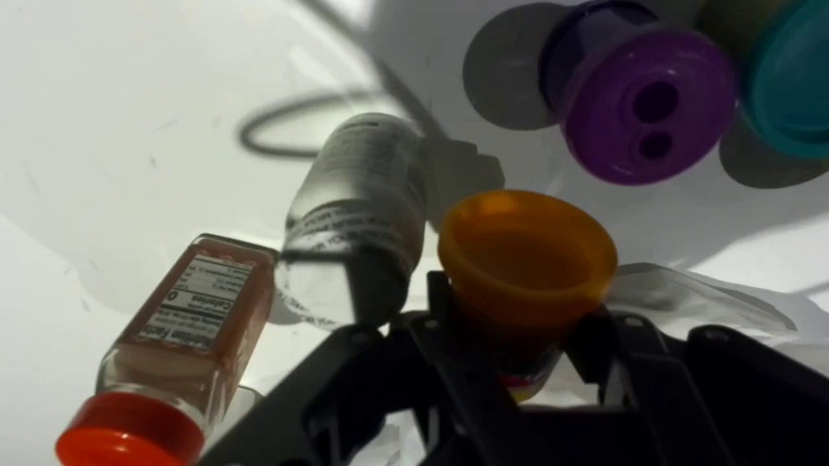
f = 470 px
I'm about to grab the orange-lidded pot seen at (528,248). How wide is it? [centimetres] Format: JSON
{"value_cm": 4.7}
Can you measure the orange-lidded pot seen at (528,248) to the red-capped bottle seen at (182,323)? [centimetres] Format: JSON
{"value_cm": 13.8}
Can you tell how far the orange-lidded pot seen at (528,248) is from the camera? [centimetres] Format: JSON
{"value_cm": 15.0}
